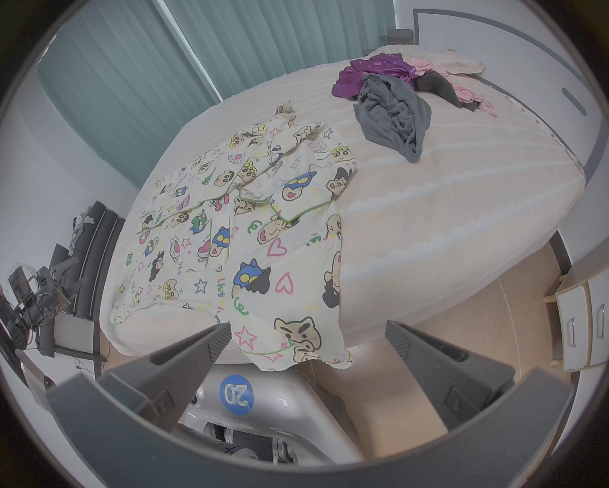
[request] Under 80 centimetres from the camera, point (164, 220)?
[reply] yes
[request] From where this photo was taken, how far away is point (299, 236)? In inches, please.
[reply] approx. 7.1 inches
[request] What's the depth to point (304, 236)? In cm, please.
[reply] approx. 18.1 centimetres
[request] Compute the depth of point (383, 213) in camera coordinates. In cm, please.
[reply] approx. 18.9 centimetres
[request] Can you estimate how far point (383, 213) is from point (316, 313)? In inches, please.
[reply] approx. 5.6 inches
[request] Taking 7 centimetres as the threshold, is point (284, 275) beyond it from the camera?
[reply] yes
